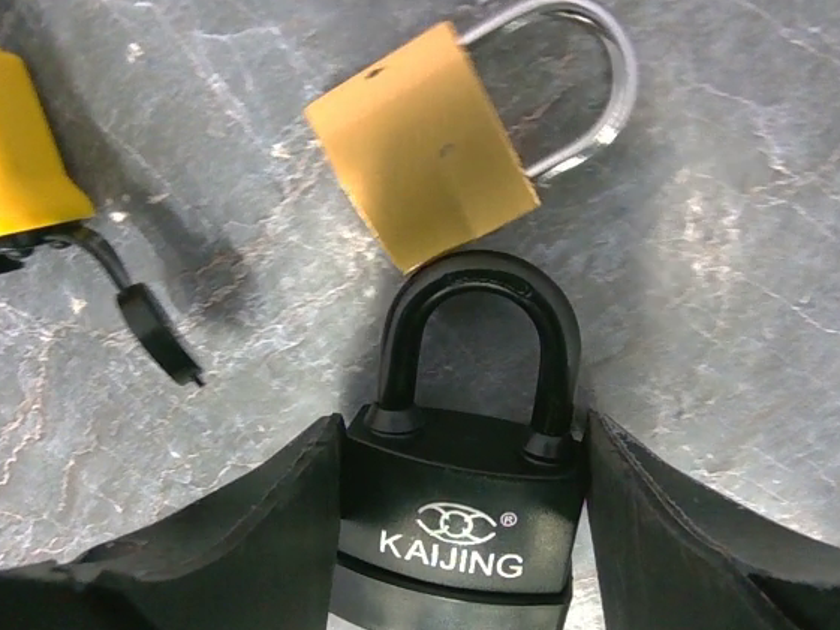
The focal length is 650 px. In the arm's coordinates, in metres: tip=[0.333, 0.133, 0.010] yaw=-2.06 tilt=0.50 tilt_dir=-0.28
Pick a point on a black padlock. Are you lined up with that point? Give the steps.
Black padlock: pixel (463, 482)
Spot straight below the gripper: (466, 428)
Gap right in the image ≈ 0.002 m
Gap up in the image ≈ 0.000 m
Image right, in the arm's axes = (cos(yaw), sin(yaw)) = (cos(-2.06), sin(-2.06)) = (-0.470, -0.883)
Image up, in the arm's axes = (-sin(yaw), cos(yaw)) = (0.883, -0.470)
Move = gap right * image right + gap up * image up = 0.002 * (-0.470, -0.883) + 0.000 * (0.883, -0.470) = (-0.001, -0.002) m
Target = tip + move = (0.333, 0.133) + (-0.001, -0.002) = (0.332, 0.131) m
Length of the move = sqrt((-0.001)^2 + (-0.002)^2) = 0.002 m
Lined up (within 0.02 m)? 0.002 < 0.02, so yes
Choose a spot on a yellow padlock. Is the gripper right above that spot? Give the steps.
Yellow padlock: pixel (436, 180)
Spot straight below the gripper: (466, 428)
Gap right in the image ≈ -0.004 m
Gap up in the image ≈ 0.057 m
Image right, in the arm's axes = (cos(yaw), sin(yaw)) = (cos(-2.06), sin(-2.06)) = (-0.470, -0.883)
Image up, in the arm's axes = (-sin(yaw), cos(yaw)) = (0.883, -0.470)
Move = gap right * image right + gap up * image up = -0.004 * (-0.470, -0.883) + 0.057 * (0.883, -0.470) = (0.052, -0.023) m
Target = tip + move = (0.333, 0.133) + (0.052, -0.023) = (0.385, 0.110) m
Length of the move = sqrt(0.052^2 + (-0.023)^2) = 0.057 m
Lined up (within 0.02 m)? 0.057 >= 0.02, so no
